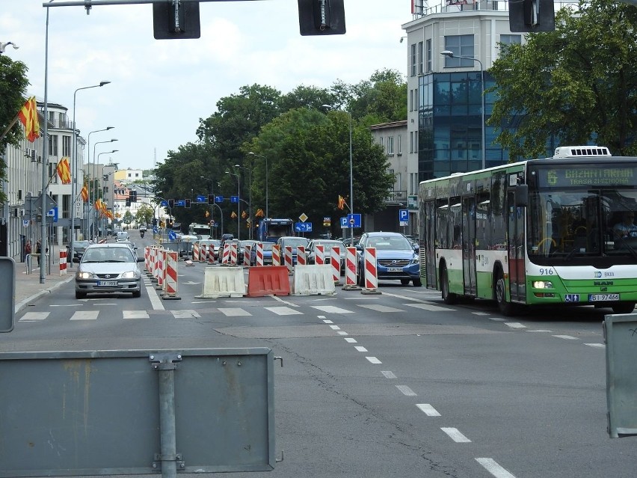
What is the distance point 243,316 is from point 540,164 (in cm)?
670

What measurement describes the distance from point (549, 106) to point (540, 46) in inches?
88.4

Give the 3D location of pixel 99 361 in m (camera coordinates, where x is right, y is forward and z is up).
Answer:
(-0.99, 5.18, -0.56)

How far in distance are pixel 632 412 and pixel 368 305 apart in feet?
68.0

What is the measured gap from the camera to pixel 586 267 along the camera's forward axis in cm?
2011

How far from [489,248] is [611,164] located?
10.9ft

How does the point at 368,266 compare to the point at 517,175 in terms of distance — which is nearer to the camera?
the point at 517,175

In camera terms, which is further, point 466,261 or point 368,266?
point 368,266

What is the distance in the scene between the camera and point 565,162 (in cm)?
2038

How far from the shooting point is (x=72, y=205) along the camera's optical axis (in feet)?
206

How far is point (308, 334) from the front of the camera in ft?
59.9

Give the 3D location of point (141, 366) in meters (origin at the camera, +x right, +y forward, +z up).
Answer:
(-0.80, 5.14, -0.58)

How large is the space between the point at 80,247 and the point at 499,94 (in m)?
37.6

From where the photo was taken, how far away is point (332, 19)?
17.2m

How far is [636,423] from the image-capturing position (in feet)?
19.0

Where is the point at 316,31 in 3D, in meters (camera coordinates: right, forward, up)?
(-0.03, 17.28, 3.13)

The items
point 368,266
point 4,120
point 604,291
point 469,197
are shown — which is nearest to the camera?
point 604,291

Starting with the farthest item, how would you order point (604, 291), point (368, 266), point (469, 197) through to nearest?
point (368, 266) > point (469, 197) > point (604, 291)

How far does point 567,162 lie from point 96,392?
1626 cm

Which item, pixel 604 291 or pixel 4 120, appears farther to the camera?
pixel 4 120

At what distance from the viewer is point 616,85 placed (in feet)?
138

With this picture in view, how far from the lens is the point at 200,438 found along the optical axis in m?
5.20

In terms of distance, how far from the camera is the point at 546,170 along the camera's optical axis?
20297 mm
